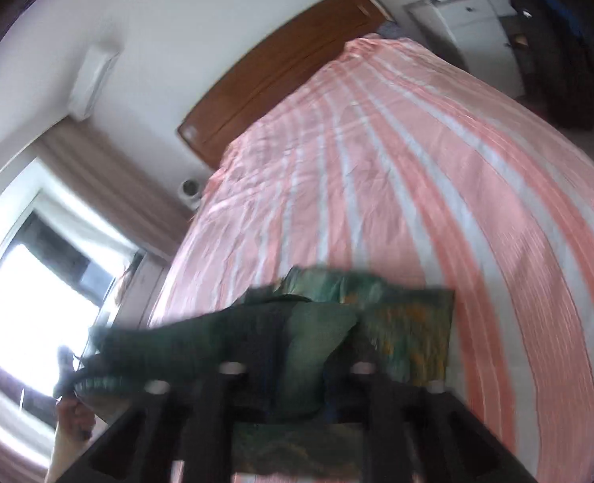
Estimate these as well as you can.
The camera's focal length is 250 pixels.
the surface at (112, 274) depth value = 7.1 ft
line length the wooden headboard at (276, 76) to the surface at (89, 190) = 6.1 ft
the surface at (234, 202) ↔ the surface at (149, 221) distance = 4.8 ft
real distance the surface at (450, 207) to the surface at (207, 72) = 6.1 ft
